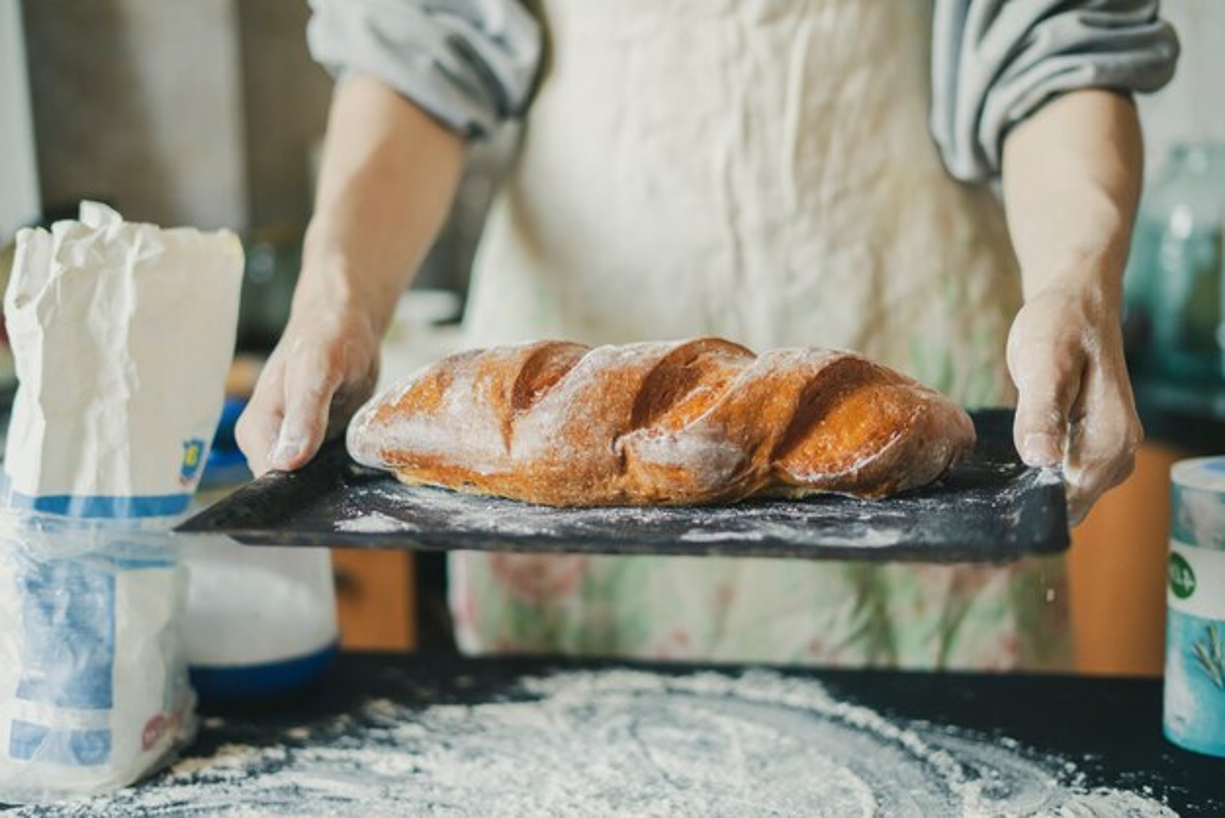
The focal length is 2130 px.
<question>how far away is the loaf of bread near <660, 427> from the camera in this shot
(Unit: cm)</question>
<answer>The depth is 105.5 cm.</answer>
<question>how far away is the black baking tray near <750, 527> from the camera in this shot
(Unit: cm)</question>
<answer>The depth is 100.3 cm.</answer>
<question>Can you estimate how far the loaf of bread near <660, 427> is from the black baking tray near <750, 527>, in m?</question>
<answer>I get 0.081 m.</answer>
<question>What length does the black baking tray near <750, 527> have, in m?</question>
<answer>Approximately 0.420 m.</answer>
